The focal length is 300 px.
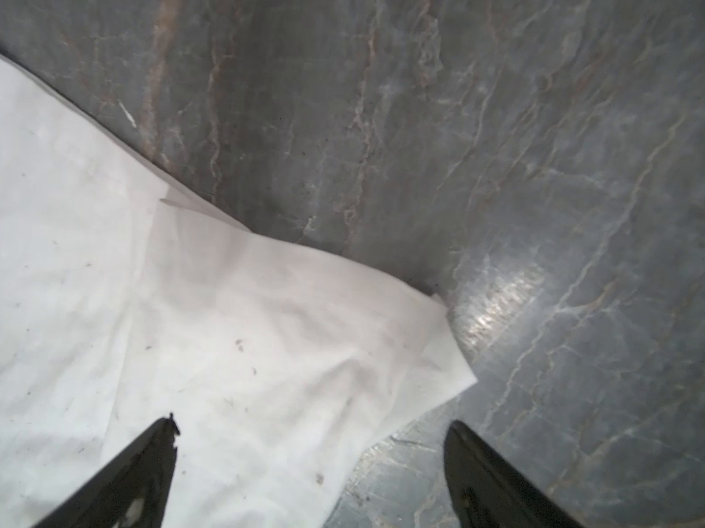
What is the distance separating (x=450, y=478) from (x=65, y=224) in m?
0.217

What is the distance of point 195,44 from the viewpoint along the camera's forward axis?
12.5 centimetres

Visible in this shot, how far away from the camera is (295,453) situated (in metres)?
0.159

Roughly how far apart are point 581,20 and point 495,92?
30 millimetres

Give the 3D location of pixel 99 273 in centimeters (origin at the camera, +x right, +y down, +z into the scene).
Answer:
(-14.7, 0.5, 15.2)

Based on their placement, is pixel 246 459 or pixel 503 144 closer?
pixel 503 144

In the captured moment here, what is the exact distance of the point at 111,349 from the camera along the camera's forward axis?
16.1cm

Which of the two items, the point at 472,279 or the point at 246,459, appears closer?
the point at 472,279

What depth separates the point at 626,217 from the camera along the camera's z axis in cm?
12.2

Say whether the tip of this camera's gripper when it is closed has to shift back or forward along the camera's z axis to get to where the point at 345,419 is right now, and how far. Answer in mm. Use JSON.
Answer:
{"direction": "forward", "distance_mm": 58}

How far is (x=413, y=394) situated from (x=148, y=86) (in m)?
0.188

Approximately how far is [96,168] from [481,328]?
205 millimetres

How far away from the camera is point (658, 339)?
12.9cm

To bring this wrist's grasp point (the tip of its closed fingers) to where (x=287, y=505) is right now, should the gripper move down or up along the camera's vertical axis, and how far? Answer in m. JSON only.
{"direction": "down", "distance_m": 0.079}

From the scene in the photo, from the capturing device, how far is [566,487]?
0.474 ft

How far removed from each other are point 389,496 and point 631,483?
0.101m

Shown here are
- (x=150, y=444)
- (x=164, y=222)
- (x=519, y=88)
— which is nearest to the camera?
(x=150, y=444)

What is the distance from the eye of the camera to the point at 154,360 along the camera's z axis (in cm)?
15.8

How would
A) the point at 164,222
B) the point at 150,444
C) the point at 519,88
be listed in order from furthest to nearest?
1. the point at 164,222
2. the point at 519,88
3. the point at 150,444

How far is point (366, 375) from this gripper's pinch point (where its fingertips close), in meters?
0.056

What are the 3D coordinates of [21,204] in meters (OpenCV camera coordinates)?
(-0.197, -0.033, 0.150)

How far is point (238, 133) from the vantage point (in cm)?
13.1

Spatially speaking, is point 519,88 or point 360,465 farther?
point 360,465

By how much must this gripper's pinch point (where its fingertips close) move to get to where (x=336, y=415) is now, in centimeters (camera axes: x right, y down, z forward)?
(0.6, 2.2, 5.9)

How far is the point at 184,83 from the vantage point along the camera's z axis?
0.129 meters

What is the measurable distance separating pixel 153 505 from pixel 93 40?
0.623ft

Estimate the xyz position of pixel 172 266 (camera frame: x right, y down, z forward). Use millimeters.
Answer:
(-97, 1, 146)
